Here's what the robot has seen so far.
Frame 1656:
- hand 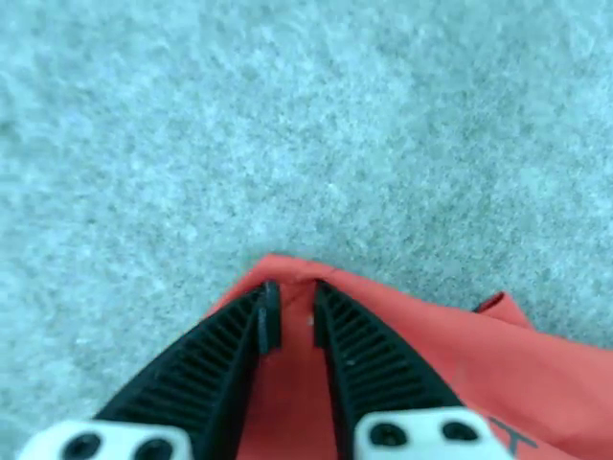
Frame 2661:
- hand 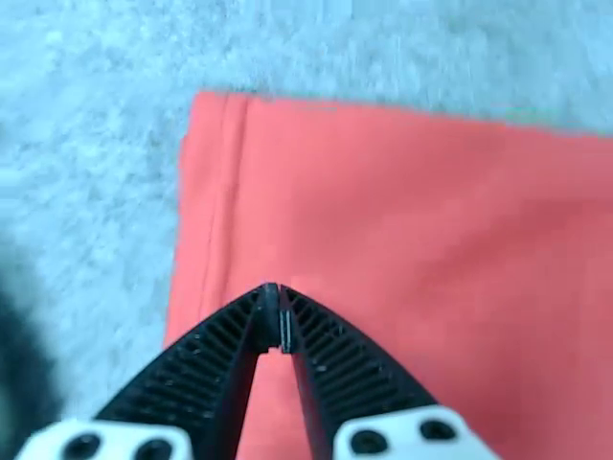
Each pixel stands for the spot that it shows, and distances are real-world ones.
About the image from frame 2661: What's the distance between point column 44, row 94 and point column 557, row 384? ~19.3 cm
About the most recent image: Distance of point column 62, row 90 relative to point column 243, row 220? That's roughly 7.7 cm.
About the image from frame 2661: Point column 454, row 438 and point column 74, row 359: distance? Estimated: 13.2 cm.
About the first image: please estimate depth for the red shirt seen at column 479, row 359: The red shirt seen at column 479, row 359 sits about 13.1 cm away.
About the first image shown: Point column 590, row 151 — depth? Close to 13.4 cm.
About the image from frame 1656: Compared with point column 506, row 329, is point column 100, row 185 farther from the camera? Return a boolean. false
